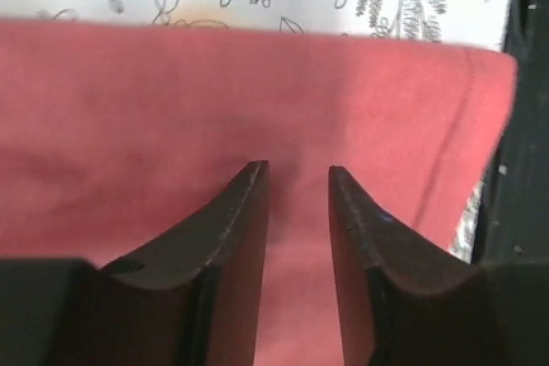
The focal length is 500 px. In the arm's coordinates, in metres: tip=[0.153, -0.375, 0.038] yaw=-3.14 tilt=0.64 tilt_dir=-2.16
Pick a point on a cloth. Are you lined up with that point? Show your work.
Cloth: at (61, 139)
Where the gripper would land if it went straight down: (281, 157)
Gap right in the picture ≈ -0.062 m
Gap up in the picture ≈ 0.017 m
Picture right, in the arm's axes = (cos(yaw), sin(yaw)) = (cos(-3.14), sin(-3.14)) = (-1.000, -0.002)
Picture up, in the arm's axes = (-sin(yaw), cos(yaw)) = (0.002, -1.000)
Move = gap right × picture right + gap up × picture up = -0.062 × (-1.000, -0.002) + 0.017 × (0.002, -1.000) = (0.062, -0.017) m
Goal = tip + move = (0.153, -0.375) + (0.062, -0.017) = (0.215, -0.392) m
Distance to move = √(0.062² + (-0.017)²) = 0.064 m
Lined up (within 0.02 m)? 0.064 ≥ 0.02, so no
